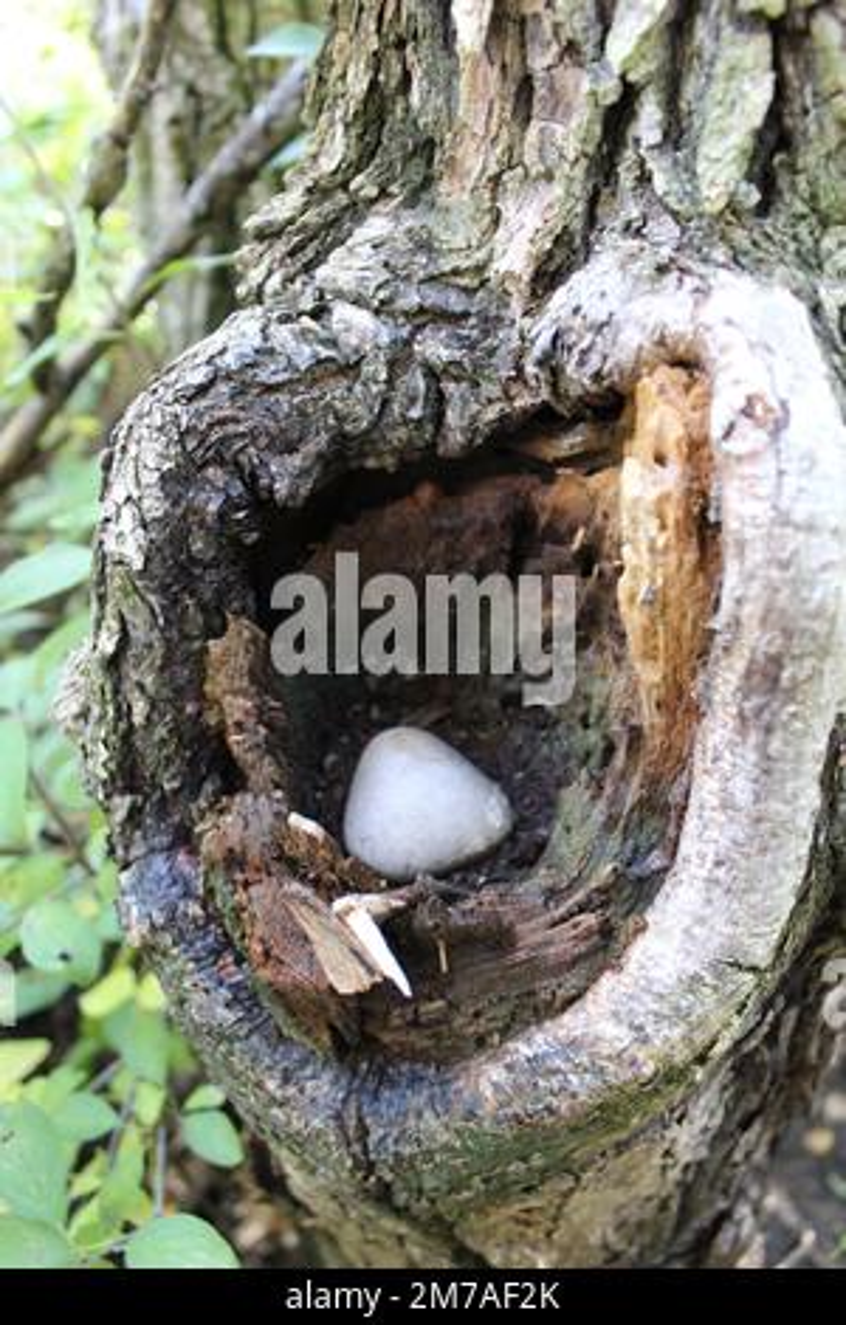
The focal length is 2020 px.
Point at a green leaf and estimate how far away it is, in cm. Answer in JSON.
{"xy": [179, 1244], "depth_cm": 61.8}
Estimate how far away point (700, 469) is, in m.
0.57
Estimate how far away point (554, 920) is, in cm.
62.0
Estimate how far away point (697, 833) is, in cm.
57.7
